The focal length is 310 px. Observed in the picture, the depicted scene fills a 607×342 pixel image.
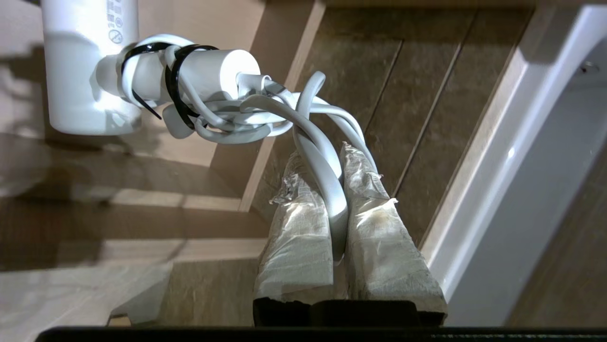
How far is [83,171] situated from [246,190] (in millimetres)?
200

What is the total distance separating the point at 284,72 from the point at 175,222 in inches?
9.86

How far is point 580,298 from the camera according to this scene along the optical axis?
0.892m

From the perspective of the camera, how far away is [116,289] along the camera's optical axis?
79.0 centimetres

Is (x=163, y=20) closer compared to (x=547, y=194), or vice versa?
(x=163, y=20)

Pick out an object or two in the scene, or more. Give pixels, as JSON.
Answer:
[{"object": "hair dryer", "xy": [87, 61]}, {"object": "white cord", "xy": [327, 200]}, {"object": "white fixture", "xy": [521, 166]}]

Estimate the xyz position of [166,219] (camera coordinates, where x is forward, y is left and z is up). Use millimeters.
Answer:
(354, 161, -53)

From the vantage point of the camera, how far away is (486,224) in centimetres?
41.1

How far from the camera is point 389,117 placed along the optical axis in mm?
436

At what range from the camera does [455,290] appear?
0.439m

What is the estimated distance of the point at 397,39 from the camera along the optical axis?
445 millimetres

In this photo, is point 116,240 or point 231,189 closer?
point 116,240

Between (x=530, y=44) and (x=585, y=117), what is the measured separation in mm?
592

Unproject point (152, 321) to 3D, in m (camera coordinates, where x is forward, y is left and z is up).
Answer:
(0.893, 0.446, -0.433)

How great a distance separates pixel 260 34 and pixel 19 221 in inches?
16.26

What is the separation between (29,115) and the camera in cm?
36.4

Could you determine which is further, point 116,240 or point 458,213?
point 458,213

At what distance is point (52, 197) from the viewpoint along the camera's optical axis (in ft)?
0.953
